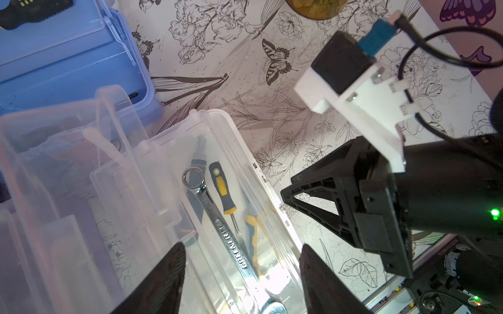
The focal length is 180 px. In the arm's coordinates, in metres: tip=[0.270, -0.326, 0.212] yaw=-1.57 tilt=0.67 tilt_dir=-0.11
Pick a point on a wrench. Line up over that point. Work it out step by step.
Wrench: pixel (217, 217)
Spot straight below the gripper: (233, 213)
Error right in the image ~ -0.024 m
Error up in the image ~ -0.003 m
Image right, in the arm's axes = (cos(yaw), sin(yaw)) = (cos(-1.57), sin(-1.57)) = (0.001, -1.000)
Image up, in the arm's axes = (-sin(yaw), cos(yaw)) = (1.000, 0.001)
Move = error right * image right + error up * image up = -0.024 * (0.001, -1.000) + (-0.003) * (1.000, 0.001) = (-0.003, 0.024) m
Target = tip + move = (0.270, -0.326) + (-0.003, 0.024) = (0.267, -0.302) m
Distance to move = sqrt((-0.003)**2 + 0.024**2) = 0.024 m
Lined up before the move (within 0.02 m)? 0.024 >= 0.02, so no
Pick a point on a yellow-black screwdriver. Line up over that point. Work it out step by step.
Yellow-black screwdriver: pixel (221, 187)
Spot straight below the gripper: (233, 213)
Error right in the image ~ -0.019 m
Error up in the image ~ 0.038 m
Image right, in the arm's axes = (cos(yaw), sin(yaw)) = (cos(-1.57), sin(-1.57)) = (0.001, -1.000)
Image up, in the arm's axes = (-sin(yaw), cos(yaw)) = (1.000, 0.001)
Move = error right * image right + error up * image up = -0.019 * (0.001, -1.000) + 0.038 * (1.000, 0.001) = (0.038, 0.019) m
Target = tip + move = (0.270, -0.326) + (0.038, 0.019) = (0.308, -0.307) m
Distance to move = sqrt(0.038**2 + 0.019**2) = 0.042 m
Lined up before the move (within 0.02 m)? 0.042 >= 0.02, so no
